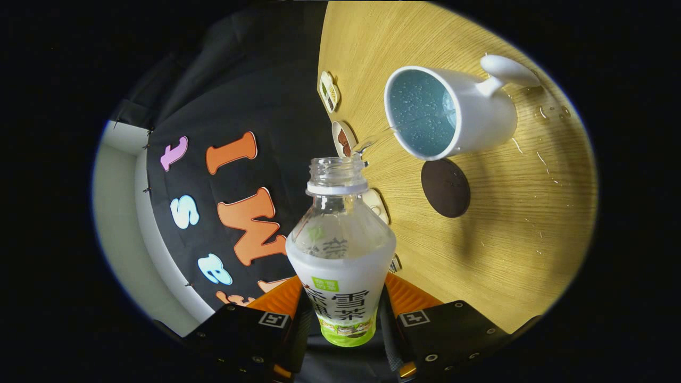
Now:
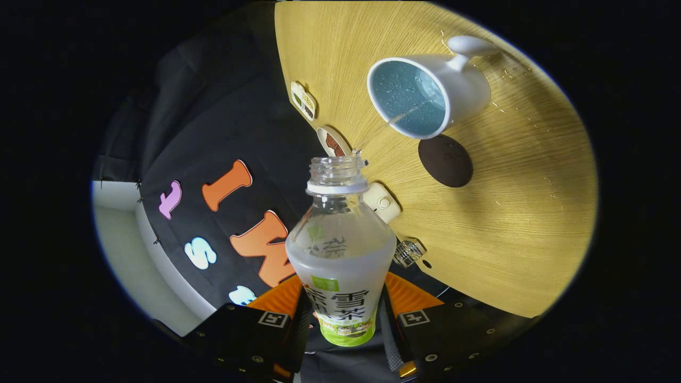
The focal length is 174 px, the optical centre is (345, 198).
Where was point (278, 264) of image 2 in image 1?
[256, 241]
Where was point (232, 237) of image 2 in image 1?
[220, 204]
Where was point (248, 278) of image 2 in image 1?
[222, 248]
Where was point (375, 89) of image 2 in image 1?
[392, 95]
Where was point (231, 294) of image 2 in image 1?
[200, 261]
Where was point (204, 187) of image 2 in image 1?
[209, 149]
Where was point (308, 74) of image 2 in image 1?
[341, 67]
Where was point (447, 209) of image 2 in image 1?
[432, 235]
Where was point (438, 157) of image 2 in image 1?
[439, 182]
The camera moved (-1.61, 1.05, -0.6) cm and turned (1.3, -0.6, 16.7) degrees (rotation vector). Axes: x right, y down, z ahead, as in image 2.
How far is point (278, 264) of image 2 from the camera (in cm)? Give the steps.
Same point in image 1: (256, 241)
Lens distortion: too large to triangulate
Estimated depth: about 68.2 cm
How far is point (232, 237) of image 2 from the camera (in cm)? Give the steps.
Same point in image 1: (220, 204)
Lens distortion: too large to triangulate
Estimated depth: about 66.4 cm
